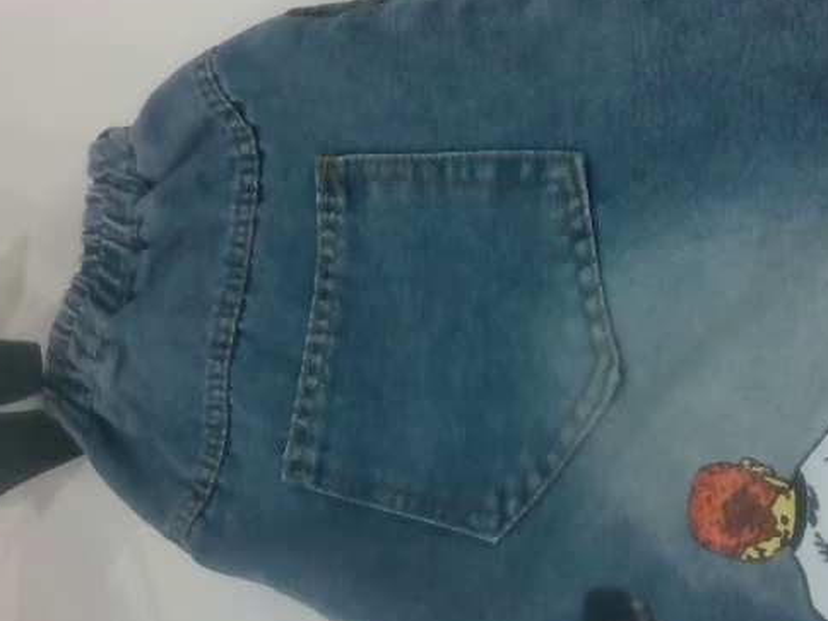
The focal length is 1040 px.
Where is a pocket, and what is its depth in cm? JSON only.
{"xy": [461, 372], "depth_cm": 34.2}
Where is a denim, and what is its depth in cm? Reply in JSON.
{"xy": [461, 260], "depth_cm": 34.7}
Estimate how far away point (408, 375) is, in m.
0.36
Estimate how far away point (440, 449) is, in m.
0.34
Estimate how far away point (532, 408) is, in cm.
32.2
